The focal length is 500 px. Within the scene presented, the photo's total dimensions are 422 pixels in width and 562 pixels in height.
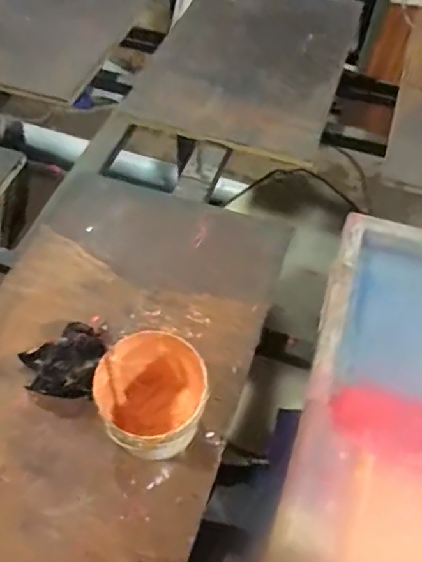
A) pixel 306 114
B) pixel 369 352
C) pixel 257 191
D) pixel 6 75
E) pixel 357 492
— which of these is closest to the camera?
pixel 357 492

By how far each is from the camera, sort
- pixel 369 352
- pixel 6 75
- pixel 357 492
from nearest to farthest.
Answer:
1. pixel 357 492
2. pixel 369 352
3. pixel 6 75

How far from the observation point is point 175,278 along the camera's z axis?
32.64 inches

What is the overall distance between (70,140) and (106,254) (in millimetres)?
1739

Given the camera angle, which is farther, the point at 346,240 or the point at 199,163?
the point at 199,163

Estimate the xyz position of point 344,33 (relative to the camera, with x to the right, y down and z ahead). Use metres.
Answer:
(0.309, -0.573, 1.164)

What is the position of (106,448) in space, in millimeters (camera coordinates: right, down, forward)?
(-131, 210, 620)

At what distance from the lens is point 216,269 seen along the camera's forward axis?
2.868 feet

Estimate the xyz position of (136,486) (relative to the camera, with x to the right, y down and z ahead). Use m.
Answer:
(-0.092, 0.253, 0.609)

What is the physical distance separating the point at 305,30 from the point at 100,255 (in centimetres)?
73.8

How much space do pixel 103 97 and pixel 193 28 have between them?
1638 millimetres

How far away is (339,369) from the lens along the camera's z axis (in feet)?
2.343

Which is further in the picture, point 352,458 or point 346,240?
point 346,240

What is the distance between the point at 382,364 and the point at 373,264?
17.0 centimetres

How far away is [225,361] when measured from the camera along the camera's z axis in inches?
27.36

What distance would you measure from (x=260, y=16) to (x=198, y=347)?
2.838 feet

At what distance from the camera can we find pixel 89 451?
623 mm

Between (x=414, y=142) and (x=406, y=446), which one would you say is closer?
(x=406, y=446)

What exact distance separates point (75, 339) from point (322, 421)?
0.337 meters

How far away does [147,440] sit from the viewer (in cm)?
52.0

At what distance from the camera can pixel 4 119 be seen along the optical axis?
2.201 m

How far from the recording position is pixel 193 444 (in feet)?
2.091

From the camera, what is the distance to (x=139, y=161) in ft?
6.611
